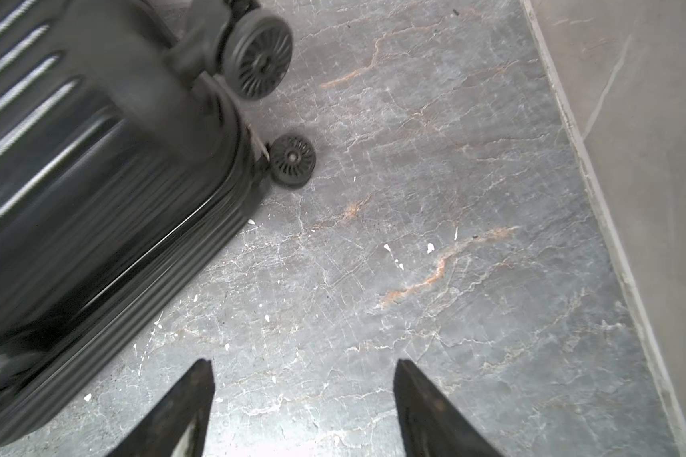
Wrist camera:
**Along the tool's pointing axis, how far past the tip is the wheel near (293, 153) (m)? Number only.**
0.26

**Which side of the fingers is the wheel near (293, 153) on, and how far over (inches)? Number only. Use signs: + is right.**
-1

